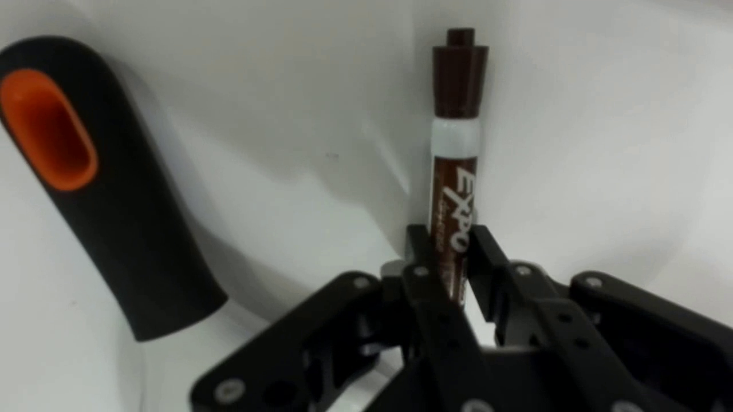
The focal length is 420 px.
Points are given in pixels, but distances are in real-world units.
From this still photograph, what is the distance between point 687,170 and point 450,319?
5.38 inches

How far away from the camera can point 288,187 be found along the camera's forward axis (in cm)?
16.5

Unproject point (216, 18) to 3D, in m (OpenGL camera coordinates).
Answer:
(-0.051, 0.064, -0.142)

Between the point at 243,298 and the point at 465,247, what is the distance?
97 mm

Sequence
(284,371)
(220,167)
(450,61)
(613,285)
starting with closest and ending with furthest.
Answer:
1. (284,371)
2. (613,285)
3. (450,61)
4. (220,167)

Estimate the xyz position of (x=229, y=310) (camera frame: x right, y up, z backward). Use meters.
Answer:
(-0.060, -0.044, -0.182)

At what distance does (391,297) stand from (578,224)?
0.099 metres

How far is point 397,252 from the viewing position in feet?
0.581

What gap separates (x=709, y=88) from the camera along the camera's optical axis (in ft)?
0.515

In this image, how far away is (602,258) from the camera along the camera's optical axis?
0.182 meters

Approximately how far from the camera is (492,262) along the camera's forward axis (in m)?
0.137

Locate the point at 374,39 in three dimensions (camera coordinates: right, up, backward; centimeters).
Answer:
(0.2, 5.9, -14.7)

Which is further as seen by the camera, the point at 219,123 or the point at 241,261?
the point at 241,261

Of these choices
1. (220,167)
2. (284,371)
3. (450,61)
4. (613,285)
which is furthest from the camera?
(220,167)

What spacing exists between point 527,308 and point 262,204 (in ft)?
0.349

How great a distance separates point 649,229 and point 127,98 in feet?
0.696

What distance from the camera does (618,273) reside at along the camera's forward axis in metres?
0.185

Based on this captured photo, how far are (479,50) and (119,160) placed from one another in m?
0.122

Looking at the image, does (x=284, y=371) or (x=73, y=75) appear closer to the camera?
(x=284, y=371)

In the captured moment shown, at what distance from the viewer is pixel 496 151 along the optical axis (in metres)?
0.163

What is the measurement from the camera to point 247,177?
6.42 inches

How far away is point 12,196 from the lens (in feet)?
0.533
